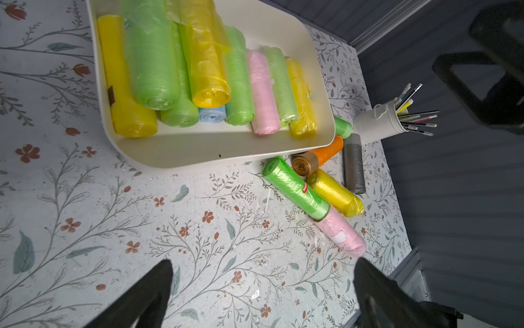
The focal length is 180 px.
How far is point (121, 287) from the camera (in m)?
0.20
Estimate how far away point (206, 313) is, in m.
0.24
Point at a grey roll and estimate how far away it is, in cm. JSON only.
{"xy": [353, 165], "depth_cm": 46.3}
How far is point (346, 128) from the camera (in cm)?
47.1
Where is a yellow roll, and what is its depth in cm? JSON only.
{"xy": [133, 117], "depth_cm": 20.6}
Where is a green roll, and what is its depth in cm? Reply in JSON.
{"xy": [279, 173], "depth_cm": 31.4}
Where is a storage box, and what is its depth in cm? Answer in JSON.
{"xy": [201, 144], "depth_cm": 28.5}
